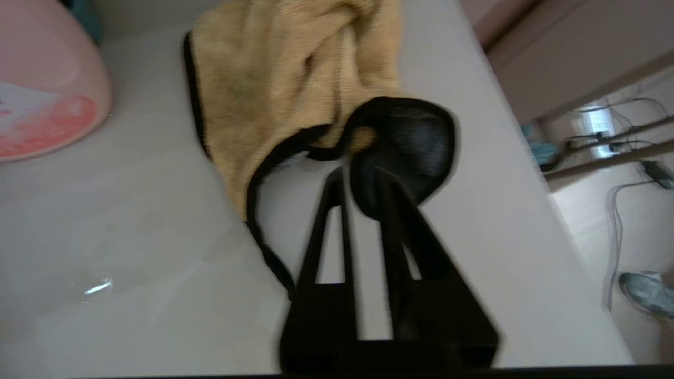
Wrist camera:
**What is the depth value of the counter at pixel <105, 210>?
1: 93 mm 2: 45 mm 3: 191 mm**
3: 191 mm

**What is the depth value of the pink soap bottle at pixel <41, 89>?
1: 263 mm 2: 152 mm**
2: 152 mm

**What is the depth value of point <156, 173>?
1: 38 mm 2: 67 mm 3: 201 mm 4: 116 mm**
3: 201 mm

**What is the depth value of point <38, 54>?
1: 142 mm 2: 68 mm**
1: 142 mm

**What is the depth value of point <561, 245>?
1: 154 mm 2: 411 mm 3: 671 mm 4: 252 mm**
4: 252 mm

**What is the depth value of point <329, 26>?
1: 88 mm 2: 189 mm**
2: 189 mm

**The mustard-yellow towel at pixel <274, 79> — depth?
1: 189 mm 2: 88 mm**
1: 189 mm

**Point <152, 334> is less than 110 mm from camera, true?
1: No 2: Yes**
1: No

